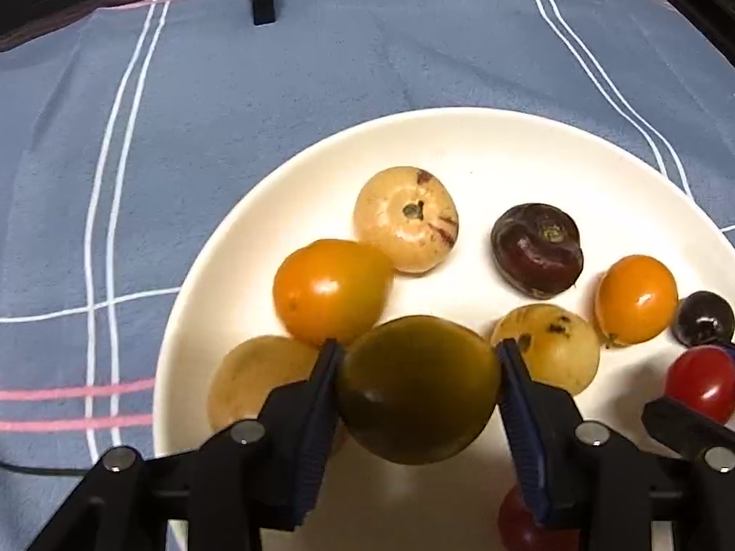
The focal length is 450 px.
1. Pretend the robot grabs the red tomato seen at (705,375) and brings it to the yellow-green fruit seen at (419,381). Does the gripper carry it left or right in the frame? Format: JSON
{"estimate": "left"}
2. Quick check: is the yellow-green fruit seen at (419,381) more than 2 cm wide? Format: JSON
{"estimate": true}
